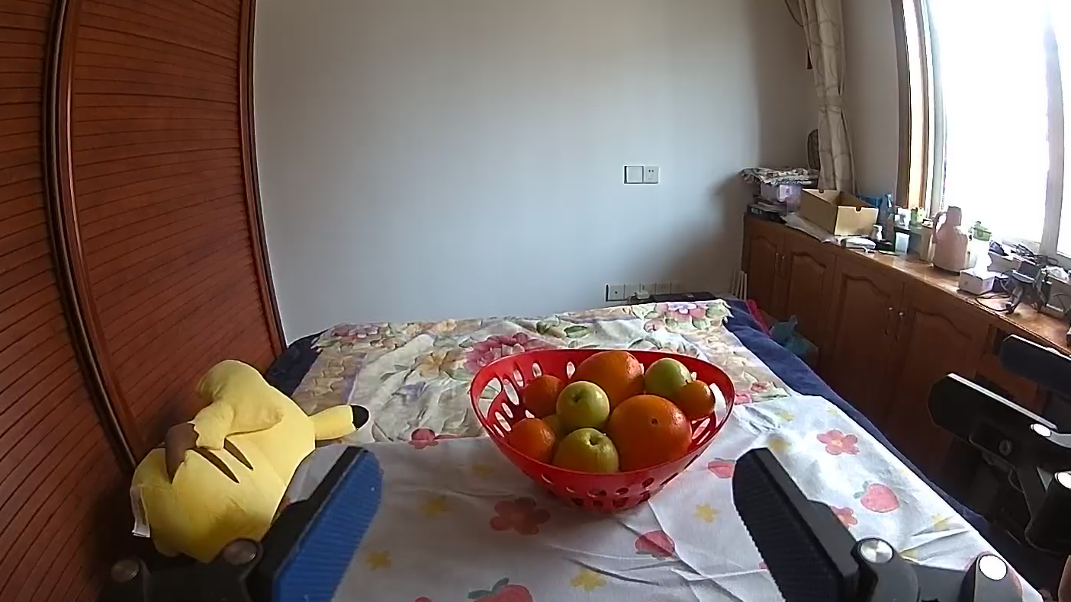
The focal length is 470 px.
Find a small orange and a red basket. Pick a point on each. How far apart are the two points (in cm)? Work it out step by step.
Small orange: pixel (649, 431), depth ≈ 38.6 cm
Red basket: pixel (620, 490), depth ≈ 35.2 cm
Offset across the image ≈ 4.9 cm
Depth offset = 38.6 - 35.2 = 3.4 cm
Total distance = √(offset across the image² + depth offset²) = √(4.9² + 3.4²) = 6.0 cm
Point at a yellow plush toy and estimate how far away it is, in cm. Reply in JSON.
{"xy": [217, 479], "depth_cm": 48.2}
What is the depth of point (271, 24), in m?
1.597
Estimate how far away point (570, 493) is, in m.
0.362
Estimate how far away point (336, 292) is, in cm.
214.9
